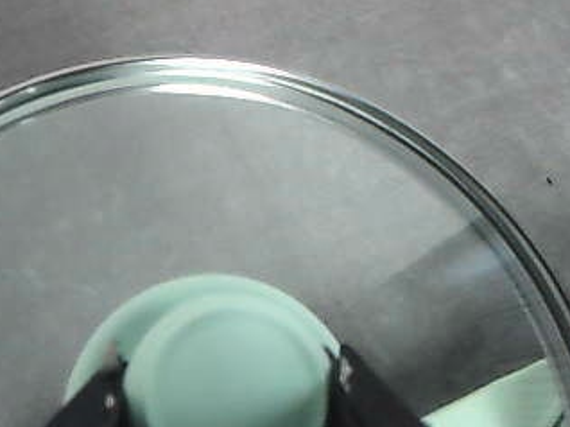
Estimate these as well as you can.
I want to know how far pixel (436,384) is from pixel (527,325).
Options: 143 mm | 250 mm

250 mm

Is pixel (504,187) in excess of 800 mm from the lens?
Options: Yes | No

No

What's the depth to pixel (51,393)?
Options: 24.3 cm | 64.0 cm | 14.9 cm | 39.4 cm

39.4 cm

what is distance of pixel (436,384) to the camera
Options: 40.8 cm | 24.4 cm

40.8 cm

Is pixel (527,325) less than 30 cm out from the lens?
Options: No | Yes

Yes

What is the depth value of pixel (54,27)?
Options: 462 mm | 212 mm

462 mm

